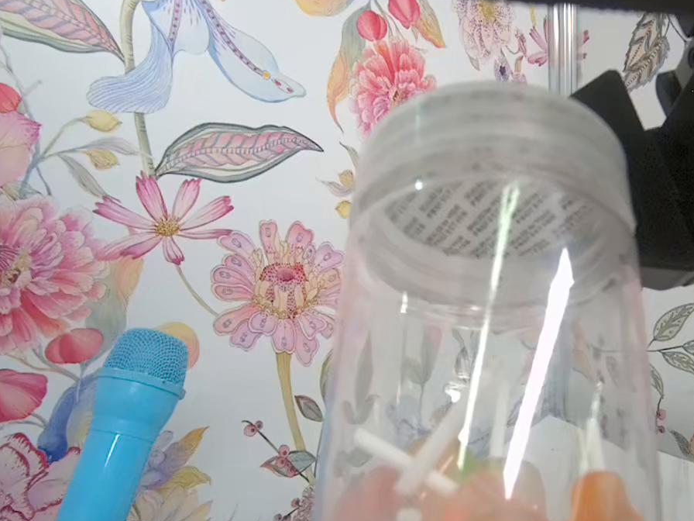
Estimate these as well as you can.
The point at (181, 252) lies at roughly 551 millimetres from the camera.
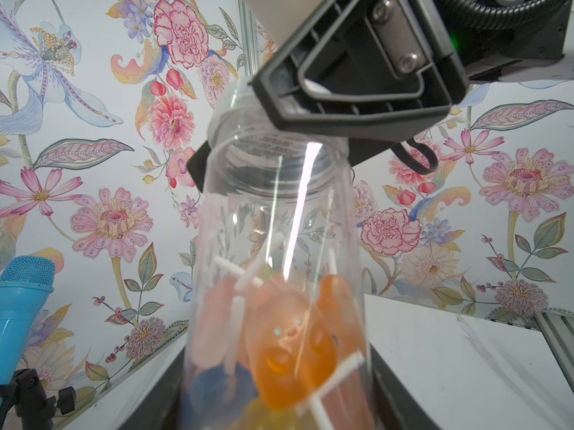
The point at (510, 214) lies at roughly 587 millimetres from the camera.
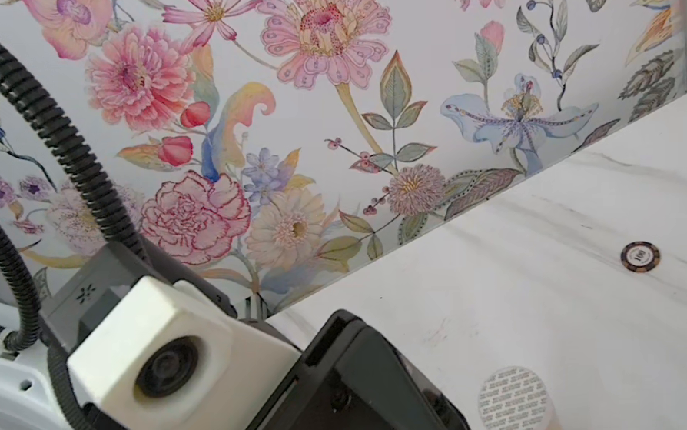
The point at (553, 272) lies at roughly 582 millimetres from the camera.
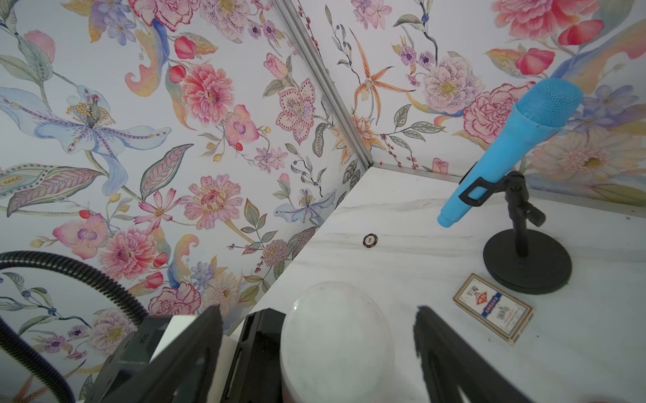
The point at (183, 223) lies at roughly 604 millimetres from the camera.
